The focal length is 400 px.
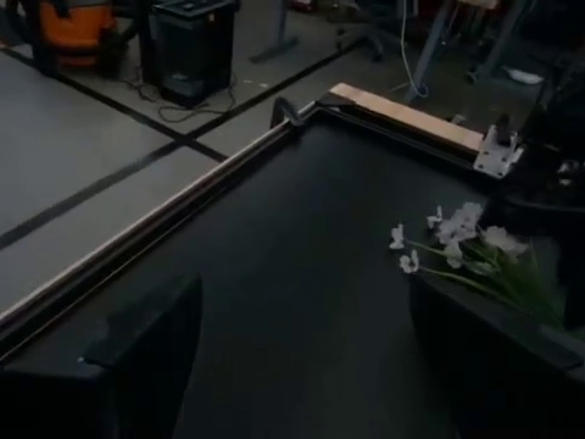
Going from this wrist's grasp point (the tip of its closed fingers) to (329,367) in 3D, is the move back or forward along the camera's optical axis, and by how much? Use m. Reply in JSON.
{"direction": "forward", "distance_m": 0.262}

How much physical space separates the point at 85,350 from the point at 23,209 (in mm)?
1925

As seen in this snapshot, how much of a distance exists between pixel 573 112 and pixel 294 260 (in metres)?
0.421

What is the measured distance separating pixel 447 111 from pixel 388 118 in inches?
90.31

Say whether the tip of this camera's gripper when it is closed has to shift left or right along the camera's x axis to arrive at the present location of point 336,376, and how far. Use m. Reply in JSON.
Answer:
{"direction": "right", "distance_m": 0.036}

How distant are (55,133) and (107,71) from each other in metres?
0.798

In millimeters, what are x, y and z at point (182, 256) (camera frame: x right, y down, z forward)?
(-127, 43, 446)

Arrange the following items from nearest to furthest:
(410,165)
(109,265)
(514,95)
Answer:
(109,265), (410,165), (514,95)

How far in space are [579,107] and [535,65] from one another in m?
3.101

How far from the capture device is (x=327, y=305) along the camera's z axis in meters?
0.426

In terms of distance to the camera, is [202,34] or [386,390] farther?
[202,34]

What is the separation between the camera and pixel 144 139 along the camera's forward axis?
2.127m

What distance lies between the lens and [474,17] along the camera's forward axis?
138.70 inches

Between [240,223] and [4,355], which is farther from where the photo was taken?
[240,223]

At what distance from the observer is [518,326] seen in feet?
0.246

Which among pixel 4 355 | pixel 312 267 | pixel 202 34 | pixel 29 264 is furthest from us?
pixel 202 34

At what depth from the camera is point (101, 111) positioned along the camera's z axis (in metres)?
2.268

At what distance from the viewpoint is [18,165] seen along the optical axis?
1.823m

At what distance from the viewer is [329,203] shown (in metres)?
0.558

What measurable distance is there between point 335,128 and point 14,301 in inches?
50.21

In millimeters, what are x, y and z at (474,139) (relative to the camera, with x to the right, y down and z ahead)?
(335, -147, 741)

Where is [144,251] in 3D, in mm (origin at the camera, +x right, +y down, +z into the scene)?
(-169, 37, 442)

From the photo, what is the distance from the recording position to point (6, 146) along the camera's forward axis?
6.254 ft

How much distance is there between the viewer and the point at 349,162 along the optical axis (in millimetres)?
641

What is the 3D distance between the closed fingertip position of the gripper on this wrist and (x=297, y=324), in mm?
305

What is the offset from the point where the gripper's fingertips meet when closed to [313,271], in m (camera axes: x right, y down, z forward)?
(0.019, 0.040, 0.350)

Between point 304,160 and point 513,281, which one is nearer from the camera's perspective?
point 513,281
